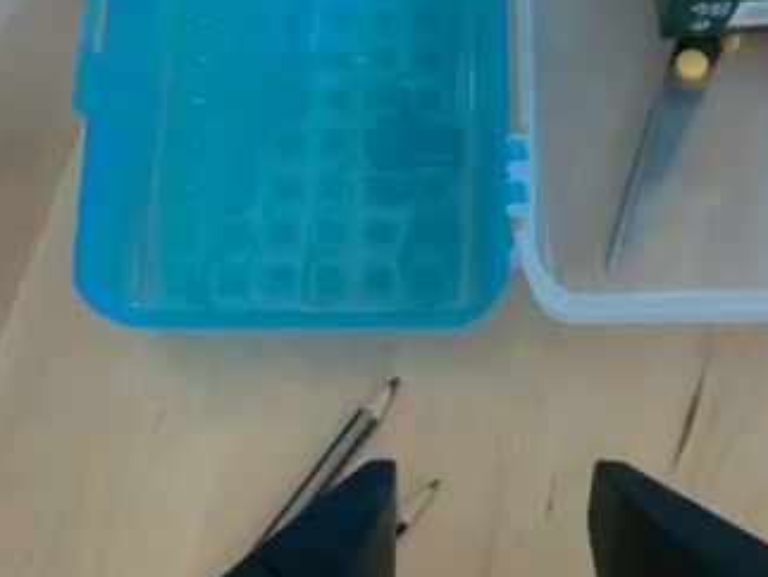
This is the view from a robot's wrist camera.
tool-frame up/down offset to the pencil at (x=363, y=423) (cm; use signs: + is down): 4.7
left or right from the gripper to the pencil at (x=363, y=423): left
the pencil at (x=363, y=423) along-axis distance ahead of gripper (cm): 13.8
